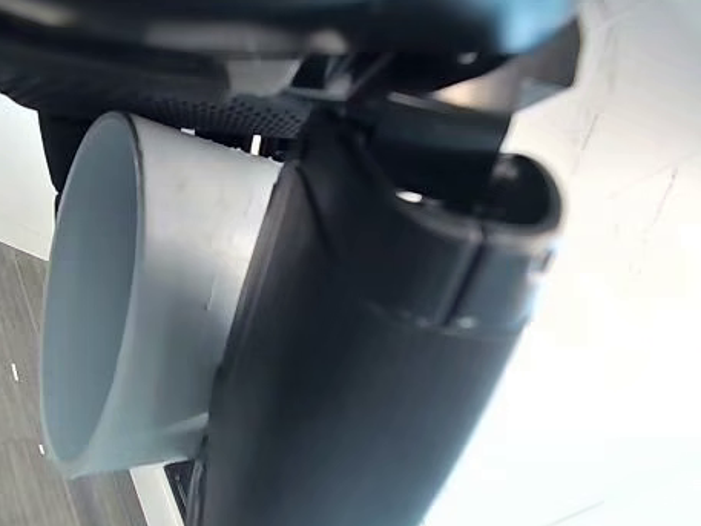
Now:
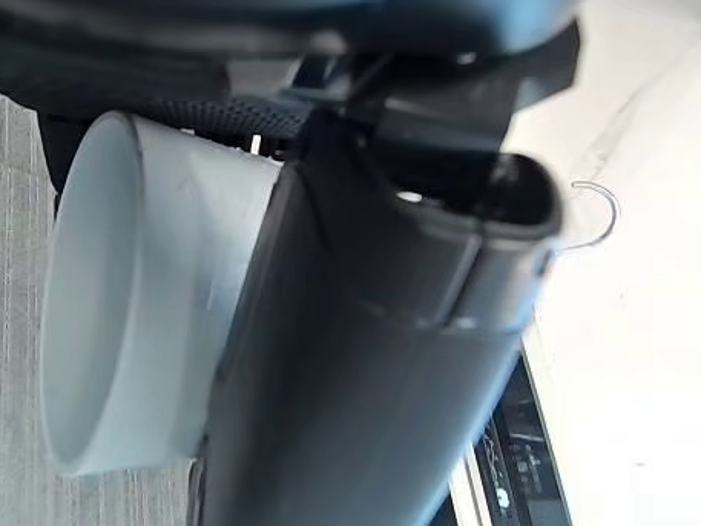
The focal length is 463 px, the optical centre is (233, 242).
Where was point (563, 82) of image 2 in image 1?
on the gripper
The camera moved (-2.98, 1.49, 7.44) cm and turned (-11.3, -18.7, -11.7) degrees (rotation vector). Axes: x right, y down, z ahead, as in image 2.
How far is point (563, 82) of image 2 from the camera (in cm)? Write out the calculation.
In image 1: it moves with the camera, so can't triangulate
Depth by eye ≈ 5.6 cm
